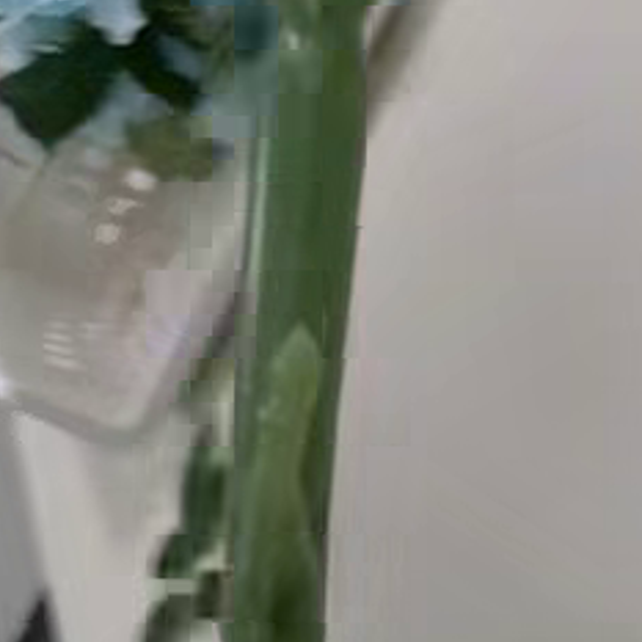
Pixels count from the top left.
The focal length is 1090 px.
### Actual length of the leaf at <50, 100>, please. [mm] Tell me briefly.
Roughly 76 millimetres at its longest.

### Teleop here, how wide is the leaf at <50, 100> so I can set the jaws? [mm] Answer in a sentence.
It's about 49 millimetres across.

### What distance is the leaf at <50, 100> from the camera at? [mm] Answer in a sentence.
I'd estimate 655 millimetres.

